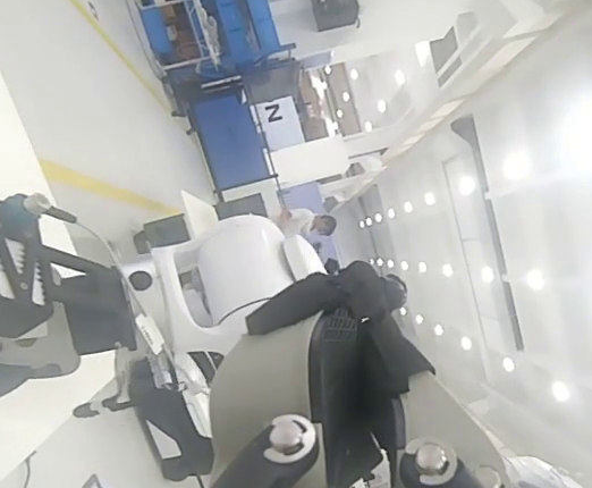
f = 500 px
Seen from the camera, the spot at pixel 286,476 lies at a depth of 0.085 m.
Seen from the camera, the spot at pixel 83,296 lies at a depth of 0.347 m.
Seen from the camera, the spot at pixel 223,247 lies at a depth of 0.408 m.
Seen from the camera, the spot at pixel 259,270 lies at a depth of 0.398 m.
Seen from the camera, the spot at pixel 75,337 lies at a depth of 0.357 m.
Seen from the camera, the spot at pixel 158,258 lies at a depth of 0.384 m.
